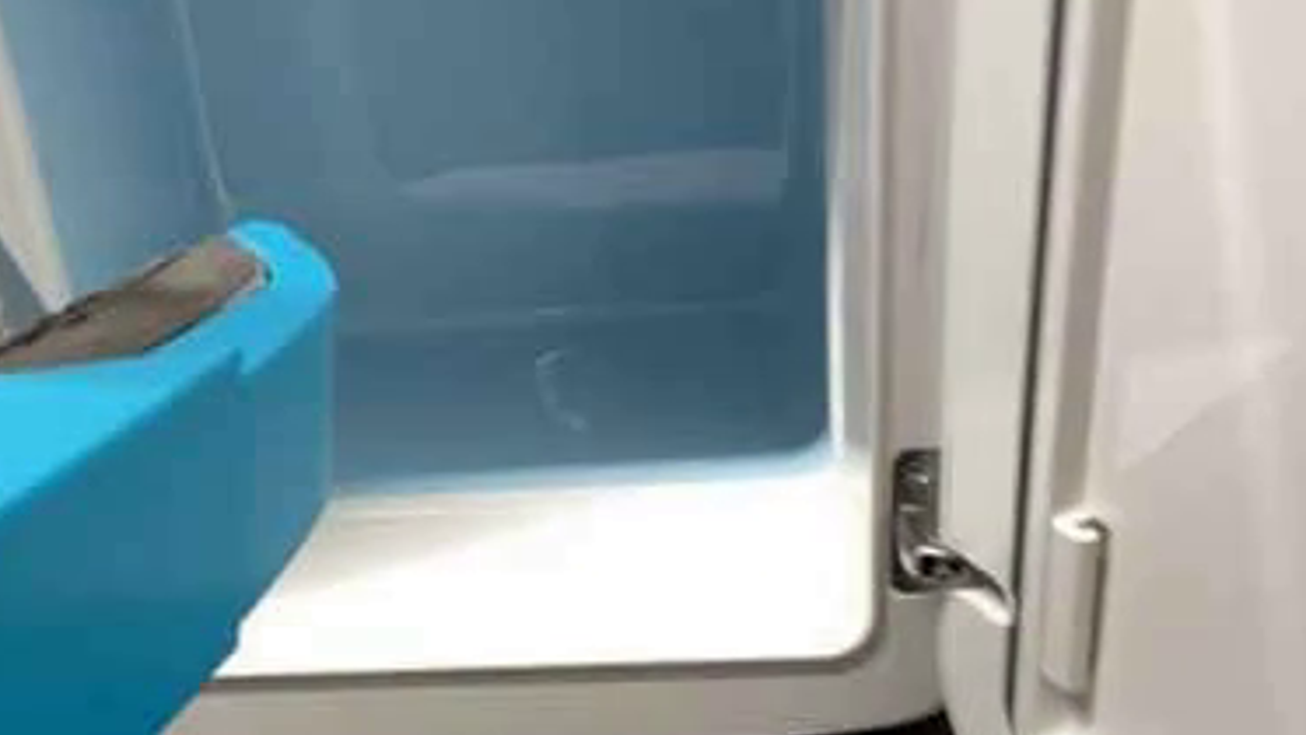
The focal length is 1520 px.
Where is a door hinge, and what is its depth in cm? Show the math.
Position in the image: (929, 568)
Edge pixels: (896, 459), (942, 588)
Apparent size = sqrt((942 - 896)**2 + (588 - 459)**2) = 137 px
Real size ~ 2.8 cm
Distance = focal length * real size / apparent size = 1520 * 2.8 / 137 = 31.1 cm
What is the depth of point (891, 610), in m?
0.335
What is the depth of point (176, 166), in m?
0.491
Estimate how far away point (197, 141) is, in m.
0.499
